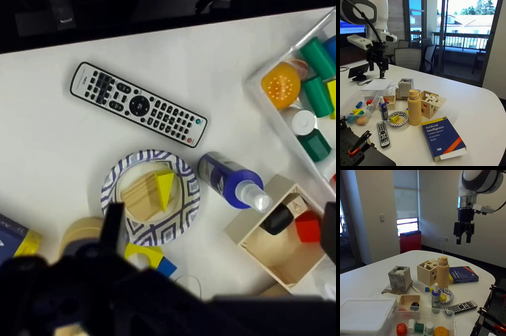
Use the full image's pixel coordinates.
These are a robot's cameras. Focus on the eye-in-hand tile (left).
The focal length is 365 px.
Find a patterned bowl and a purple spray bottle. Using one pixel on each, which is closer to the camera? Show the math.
Patterned bowl: at (151, 155), depth ≈ 54.6 cm
Purple spray bottle: at (228, 179), depth ≈ 46.7 cm
Depths: 46.7 < 54.6
Closer: purple spray bottle
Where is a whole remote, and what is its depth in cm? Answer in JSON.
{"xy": [139, 104], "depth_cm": 54.0}
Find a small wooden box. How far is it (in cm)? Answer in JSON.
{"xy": [283, 242], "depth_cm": 64.3}
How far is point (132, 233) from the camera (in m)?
0.57
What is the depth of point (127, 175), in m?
0.57
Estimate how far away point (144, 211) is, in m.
0.58
